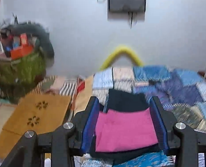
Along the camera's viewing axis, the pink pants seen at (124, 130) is 468 millimeters out.
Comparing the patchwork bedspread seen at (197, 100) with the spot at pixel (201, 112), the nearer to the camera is the spot at pixel (201, 112).
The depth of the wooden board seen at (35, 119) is 644 millimeters.
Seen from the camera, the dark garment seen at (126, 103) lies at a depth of 588 millimeters.
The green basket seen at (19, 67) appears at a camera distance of 1245 millimeters.
